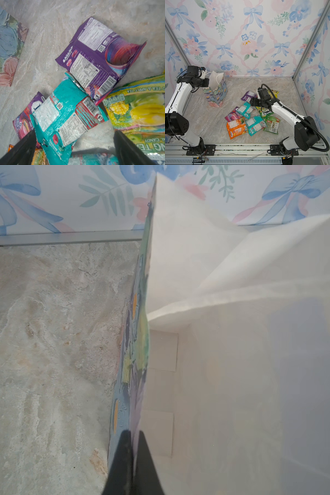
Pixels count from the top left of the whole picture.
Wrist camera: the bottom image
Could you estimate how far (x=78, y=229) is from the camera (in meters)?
0.382

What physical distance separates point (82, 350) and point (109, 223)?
0.260 m

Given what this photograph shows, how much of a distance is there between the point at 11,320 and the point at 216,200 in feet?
1.509

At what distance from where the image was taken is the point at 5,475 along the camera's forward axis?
0.249m

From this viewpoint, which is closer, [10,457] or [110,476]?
[110,476]

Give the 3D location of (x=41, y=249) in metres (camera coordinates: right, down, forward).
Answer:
(-0.253, -0.154, 0.345)

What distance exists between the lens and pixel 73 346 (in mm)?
318

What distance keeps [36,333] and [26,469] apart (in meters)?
0.210

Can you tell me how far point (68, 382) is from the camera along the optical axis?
0.992ft

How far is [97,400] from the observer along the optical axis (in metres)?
0.307

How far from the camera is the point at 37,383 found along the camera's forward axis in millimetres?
289

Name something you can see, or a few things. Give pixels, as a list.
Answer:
- paper bag [232, 379]

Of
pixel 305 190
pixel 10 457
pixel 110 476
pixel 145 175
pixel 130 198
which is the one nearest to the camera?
pixel 110 476

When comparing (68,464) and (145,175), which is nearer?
(68,464)

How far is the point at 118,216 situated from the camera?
1.240 ft

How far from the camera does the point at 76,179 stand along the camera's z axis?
0.966 ft

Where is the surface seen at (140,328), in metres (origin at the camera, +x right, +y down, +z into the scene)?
(-0.014, -0.001, 0.096)

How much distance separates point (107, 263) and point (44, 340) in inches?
7.36
